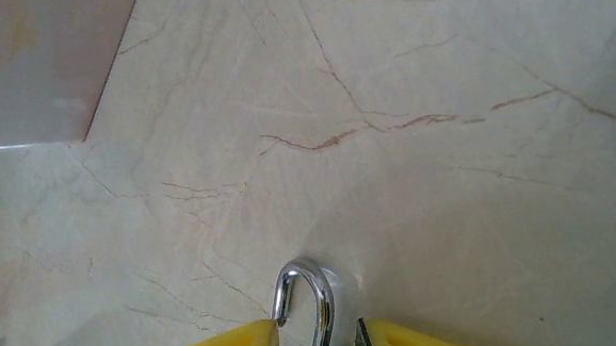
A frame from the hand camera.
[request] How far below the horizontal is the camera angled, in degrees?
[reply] ~49 deg.
